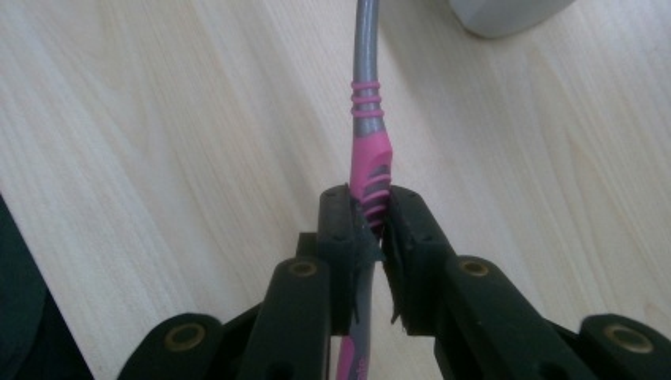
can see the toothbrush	Yes.
